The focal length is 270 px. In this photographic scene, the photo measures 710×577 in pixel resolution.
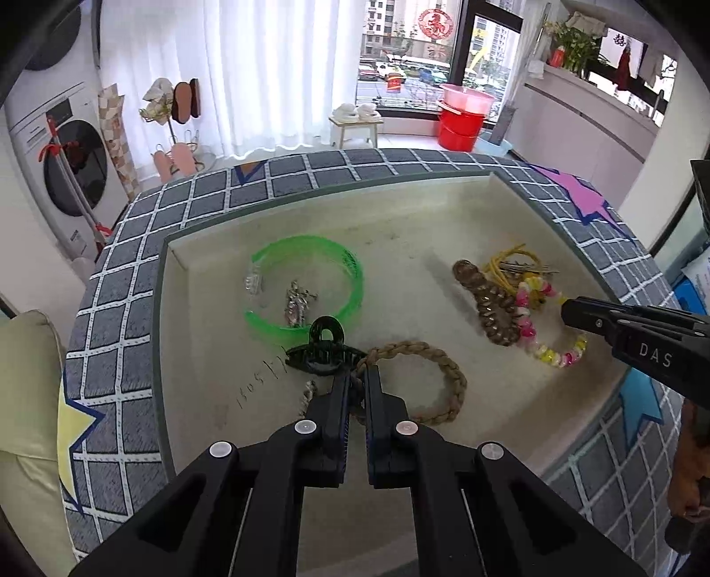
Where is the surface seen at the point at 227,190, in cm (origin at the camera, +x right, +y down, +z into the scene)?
(-13.1, -11.3, 23.6)

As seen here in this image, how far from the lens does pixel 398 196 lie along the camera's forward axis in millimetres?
203

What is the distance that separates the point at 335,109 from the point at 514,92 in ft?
4.378

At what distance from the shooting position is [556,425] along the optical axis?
12.0 centimetres

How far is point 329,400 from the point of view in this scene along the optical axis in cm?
9.4

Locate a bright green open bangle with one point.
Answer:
[310, 284]

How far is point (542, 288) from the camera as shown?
158 mm

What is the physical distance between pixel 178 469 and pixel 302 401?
0.229ft

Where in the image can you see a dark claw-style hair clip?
(324,352)

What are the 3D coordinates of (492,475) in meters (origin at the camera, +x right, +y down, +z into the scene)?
(0.035, 0.044, 0.054)

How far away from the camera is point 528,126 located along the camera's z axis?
1.346m

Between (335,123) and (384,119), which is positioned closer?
(335,123)

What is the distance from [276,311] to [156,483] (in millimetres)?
127

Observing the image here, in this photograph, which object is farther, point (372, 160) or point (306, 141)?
point (306, 141)

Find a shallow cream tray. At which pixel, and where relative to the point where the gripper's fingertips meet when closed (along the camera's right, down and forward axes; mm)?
(502,186), offset (137, -146, 86)

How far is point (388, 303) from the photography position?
163 mm

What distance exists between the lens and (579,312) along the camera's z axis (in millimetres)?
139

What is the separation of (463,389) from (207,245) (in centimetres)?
18.3

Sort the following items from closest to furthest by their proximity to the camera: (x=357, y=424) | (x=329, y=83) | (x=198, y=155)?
(x=357, y=424), (x=329, y=83), (x=198, y=155)

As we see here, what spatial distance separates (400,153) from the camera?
0.287m
